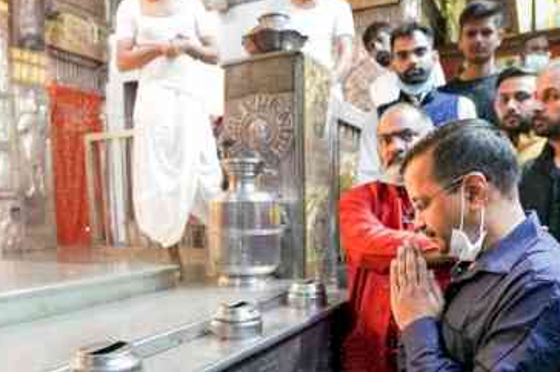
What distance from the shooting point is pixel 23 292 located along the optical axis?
2.14m

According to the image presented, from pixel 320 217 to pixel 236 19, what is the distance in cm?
656

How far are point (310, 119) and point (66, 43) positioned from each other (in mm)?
7620

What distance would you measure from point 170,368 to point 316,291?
1136 millimetres

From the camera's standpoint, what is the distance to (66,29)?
31.1 feet

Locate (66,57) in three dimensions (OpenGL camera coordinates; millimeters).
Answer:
(-3572, 2092, -9549)

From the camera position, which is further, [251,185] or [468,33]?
[468,33]

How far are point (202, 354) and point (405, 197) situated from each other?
4.10ft

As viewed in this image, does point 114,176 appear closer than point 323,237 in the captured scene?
No

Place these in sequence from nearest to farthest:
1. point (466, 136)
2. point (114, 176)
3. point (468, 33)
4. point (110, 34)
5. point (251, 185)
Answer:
point (466, 136) → point (251, 185) → point (468, 33) → point (114, 176) → point (110, 34)

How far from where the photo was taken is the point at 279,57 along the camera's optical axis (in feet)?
10.2

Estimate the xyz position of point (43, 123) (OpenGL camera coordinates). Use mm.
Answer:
(-3791, 958, -8991)

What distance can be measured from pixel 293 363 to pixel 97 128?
27.2 ft

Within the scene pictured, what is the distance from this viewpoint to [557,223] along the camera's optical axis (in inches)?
101

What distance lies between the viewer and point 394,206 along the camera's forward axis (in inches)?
96.6

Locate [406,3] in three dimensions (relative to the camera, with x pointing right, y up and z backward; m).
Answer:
(1.37, 1.94, -6.42)

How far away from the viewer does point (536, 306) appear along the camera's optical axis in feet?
4.32

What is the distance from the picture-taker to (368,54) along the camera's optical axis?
5194mm

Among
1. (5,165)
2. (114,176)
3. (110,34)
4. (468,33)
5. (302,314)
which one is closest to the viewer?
(302,314)

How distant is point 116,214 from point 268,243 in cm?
402

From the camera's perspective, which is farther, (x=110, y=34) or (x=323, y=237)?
(x=110, y=34)

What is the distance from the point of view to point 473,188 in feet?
5.03

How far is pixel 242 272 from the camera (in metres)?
2.89
